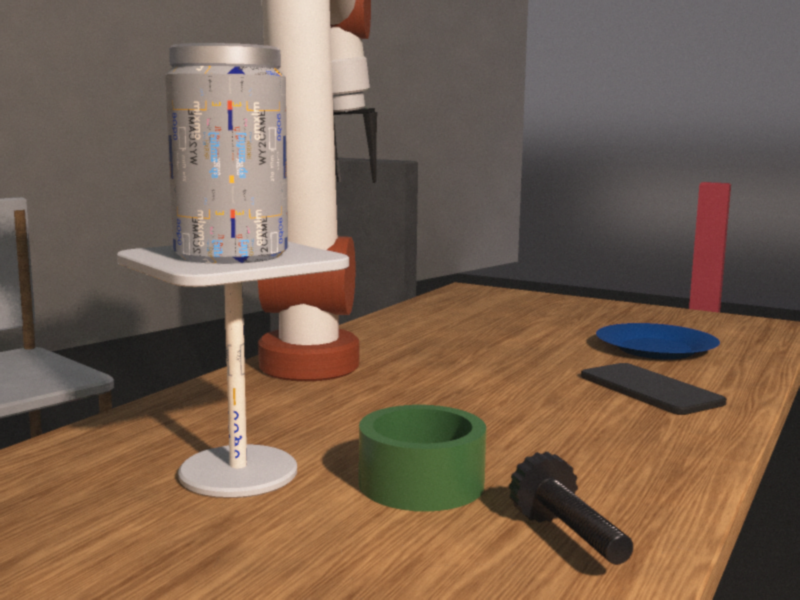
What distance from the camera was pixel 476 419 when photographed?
0.697 metres

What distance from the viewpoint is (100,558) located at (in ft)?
1.880

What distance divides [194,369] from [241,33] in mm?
1784

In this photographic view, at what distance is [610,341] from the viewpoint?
1.075 meters

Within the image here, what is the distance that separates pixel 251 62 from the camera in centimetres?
60.4

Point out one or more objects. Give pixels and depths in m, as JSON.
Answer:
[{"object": "jar", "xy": [227, 152], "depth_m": 0.606}]

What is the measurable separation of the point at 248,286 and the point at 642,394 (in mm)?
4004

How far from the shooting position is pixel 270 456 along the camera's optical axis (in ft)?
2.371

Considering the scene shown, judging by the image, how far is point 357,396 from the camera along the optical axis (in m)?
0.901

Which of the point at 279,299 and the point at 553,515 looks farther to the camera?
the point at 279,299

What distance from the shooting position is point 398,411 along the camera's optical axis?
71.5 cm

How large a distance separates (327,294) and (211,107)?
0.364 m

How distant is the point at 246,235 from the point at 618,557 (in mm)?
322

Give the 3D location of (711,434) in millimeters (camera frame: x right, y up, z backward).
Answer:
(281, -121, -807)

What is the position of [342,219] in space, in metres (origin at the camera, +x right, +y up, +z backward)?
(-0.147, 0.206, -2.282)

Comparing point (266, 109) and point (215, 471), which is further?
point (215, 471)

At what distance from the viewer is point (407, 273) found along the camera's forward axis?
223.6 centimetres

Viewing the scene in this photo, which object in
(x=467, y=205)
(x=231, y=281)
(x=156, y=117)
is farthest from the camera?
(x=467, y=205)
